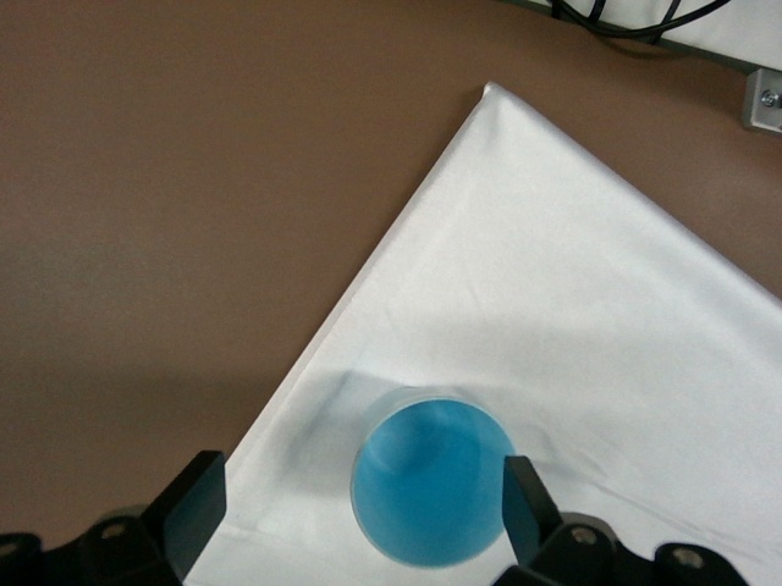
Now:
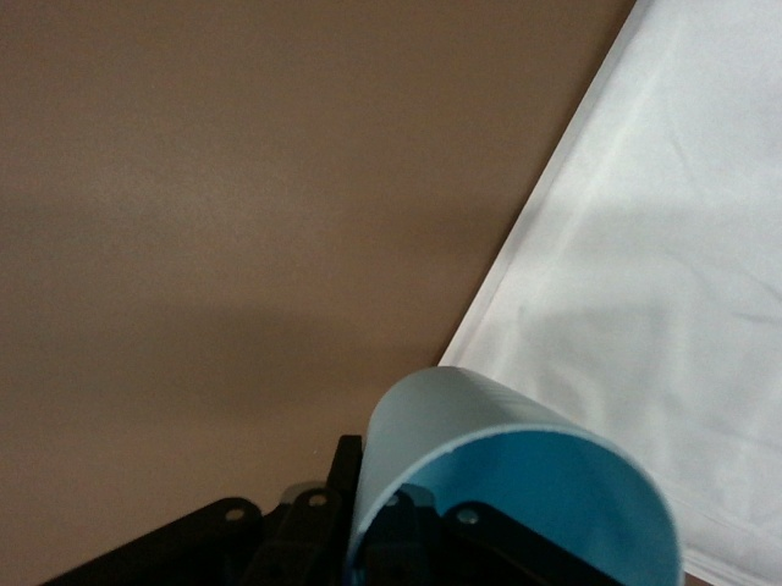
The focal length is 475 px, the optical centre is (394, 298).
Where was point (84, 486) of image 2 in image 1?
out of view
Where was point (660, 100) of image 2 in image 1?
[457, 248]
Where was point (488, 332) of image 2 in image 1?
[269, 455]
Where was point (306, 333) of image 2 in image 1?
[66, 437]
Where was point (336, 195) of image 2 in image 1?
[126, 295]
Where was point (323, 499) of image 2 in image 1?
on the gripper
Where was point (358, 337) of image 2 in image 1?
[126, 446]
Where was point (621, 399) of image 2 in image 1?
hidden
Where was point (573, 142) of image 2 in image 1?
[373, 274]
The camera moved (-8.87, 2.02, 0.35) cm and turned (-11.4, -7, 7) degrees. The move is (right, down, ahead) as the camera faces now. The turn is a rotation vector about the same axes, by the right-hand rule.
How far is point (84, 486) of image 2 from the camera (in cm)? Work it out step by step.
In image 1: out of view, so can't triangulate
Depth by eye ≈ 30.7 cm
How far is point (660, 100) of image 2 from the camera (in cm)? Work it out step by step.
In image 1: (457, 248)
Lens distortion: small
Without the rotation = (457, 248) rotated by (11.4, 7, -7) degrees = (508, 135)
Parallax in x = 508 − 660 = -152 px
Pixels from centre = 508 − 394 = 114 px
Depth = (focal length × move right − pixels from centre × move ahead) / parallax = (475 × (-8.87) − 114 × 0.35) / (-152) = (-4213.25 − 39.9) / (-152) = -4253.15 / (-152) = 28.0 cm
